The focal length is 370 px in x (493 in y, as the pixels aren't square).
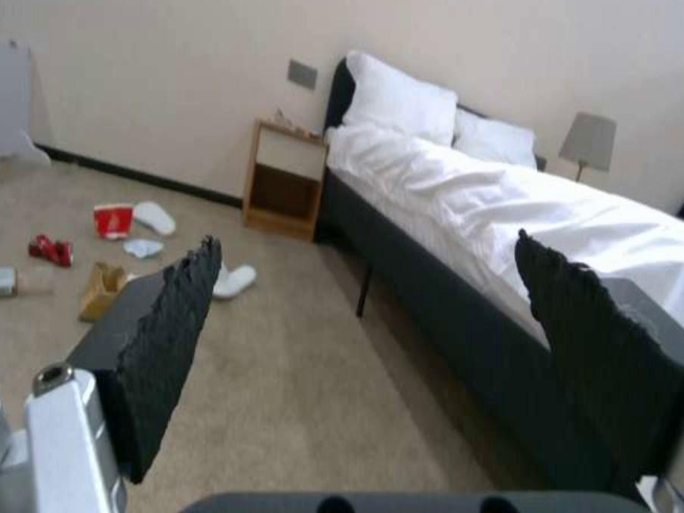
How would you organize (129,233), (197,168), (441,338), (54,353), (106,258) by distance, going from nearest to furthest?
(54,353) < (441,338) < (106,258) < (129,233) < (197,168)

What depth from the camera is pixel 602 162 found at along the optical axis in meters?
2.506

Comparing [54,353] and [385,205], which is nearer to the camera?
[54,353]

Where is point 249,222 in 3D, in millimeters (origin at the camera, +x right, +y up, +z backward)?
(-518, 144, -2044)

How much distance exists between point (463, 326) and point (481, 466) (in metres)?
0.284

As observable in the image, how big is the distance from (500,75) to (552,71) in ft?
1.423

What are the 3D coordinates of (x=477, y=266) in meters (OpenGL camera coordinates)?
(0.317, -0.017, -0.857)

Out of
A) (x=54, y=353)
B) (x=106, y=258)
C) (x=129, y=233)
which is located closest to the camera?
(x=54, y=353)

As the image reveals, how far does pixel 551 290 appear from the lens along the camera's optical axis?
11.1cm

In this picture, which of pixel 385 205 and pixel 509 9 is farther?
pixel 509 9

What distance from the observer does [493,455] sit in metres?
1.010

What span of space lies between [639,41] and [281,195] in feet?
9.425

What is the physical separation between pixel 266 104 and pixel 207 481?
184.7cm

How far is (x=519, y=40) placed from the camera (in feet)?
8.261

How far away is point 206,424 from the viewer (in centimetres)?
78.7

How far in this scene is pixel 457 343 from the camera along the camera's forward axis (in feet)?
3.155

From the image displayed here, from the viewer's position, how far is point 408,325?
155.0cm

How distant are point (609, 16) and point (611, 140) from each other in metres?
0.748

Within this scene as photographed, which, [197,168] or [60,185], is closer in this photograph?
[60,185]

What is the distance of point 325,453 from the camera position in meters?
0.825

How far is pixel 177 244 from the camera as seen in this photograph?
1.532 meters

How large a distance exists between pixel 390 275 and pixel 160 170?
60.59 inches

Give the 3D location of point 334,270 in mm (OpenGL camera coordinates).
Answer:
(-40, -53, -1846)
